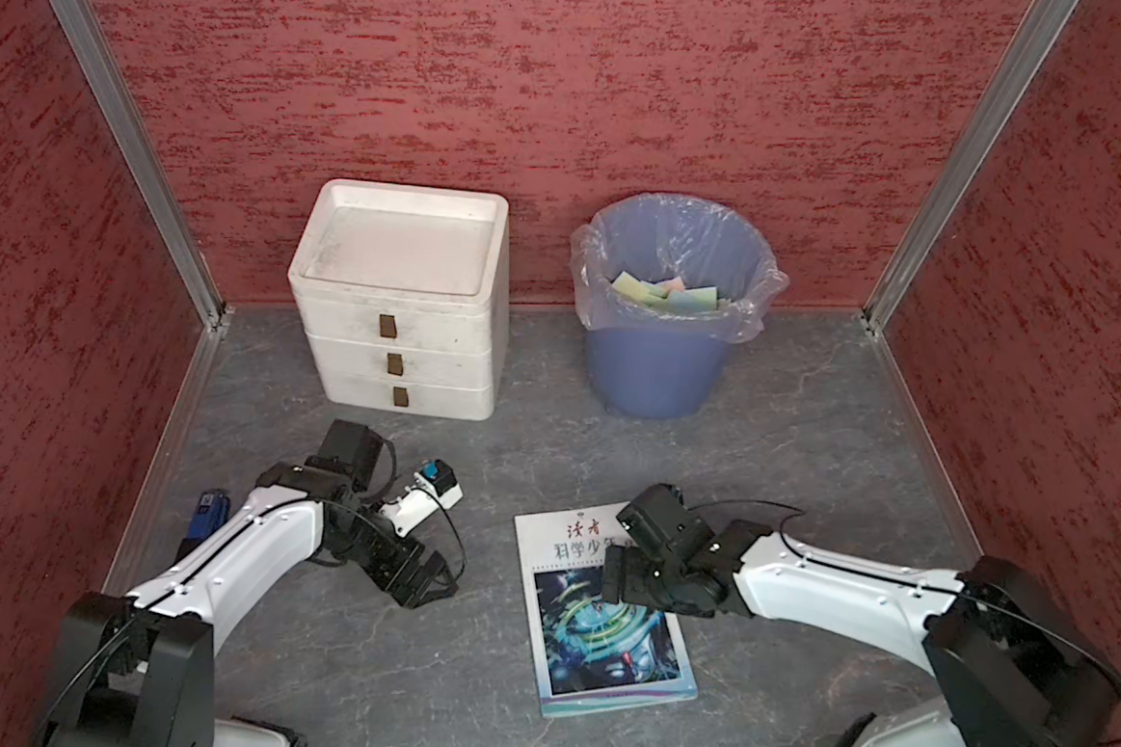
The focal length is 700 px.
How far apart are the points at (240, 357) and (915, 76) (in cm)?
109.1
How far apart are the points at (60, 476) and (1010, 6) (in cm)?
131.7
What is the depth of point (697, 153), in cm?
102.6
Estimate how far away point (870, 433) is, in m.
1.077
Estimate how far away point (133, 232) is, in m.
1.030
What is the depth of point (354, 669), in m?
0.846
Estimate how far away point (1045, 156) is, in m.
0.889
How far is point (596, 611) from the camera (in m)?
0.886
